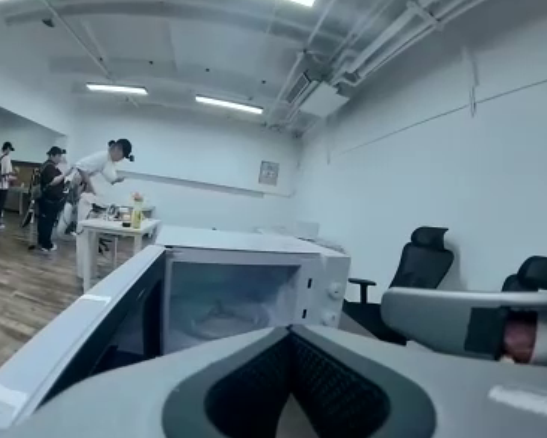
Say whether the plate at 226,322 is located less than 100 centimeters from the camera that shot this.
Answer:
yes
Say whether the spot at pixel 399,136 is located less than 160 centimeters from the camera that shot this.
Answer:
no
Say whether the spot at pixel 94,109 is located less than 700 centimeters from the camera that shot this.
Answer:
yes
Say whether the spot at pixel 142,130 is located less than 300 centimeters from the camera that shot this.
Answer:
no
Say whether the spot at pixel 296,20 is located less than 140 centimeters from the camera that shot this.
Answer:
no
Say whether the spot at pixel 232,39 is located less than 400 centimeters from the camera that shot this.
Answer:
yes
